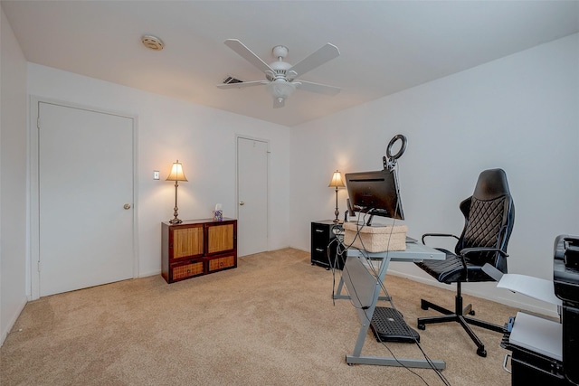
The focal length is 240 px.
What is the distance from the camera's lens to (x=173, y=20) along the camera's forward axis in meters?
1.87

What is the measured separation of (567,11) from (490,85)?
726 millimetres

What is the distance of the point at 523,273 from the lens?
2.28 m

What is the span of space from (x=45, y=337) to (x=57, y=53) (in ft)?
8.31

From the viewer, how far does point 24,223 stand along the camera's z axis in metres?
2.42

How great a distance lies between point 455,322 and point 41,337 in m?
3.35

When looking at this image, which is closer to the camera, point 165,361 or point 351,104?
point 165,361

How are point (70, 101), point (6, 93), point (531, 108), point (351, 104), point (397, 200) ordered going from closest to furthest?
1. point (397, 200)
2. point (6, 93)
3. point (531, 108)
4. point (70, 101)
5. point (351, 104)

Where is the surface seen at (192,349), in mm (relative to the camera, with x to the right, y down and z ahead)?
(-700, 1126, 1722)

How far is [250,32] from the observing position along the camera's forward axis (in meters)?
1.99

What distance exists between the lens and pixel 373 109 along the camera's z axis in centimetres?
347

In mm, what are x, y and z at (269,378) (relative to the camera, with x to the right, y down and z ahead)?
(-124, 1131, 1460)

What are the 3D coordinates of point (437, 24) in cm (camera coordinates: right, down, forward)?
(118, -135, 191)

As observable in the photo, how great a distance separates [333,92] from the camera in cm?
238

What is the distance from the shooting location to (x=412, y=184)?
3088 millimetres

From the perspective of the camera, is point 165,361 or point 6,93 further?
point 6,93

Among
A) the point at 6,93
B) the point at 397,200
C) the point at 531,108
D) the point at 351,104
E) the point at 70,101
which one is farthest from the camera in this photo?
the point at 351,104

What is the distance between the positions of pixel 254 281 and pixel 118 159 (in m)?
2.30

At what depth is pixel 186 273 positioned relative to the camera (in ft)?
10.1

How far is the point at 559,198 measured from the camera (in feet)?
6.93

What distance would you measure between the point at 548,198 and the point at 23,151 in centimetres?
498

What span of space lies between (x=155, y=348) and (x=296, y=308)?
3.90ft

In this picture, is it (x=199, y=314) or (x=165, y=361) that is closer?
(x=165, y=361)
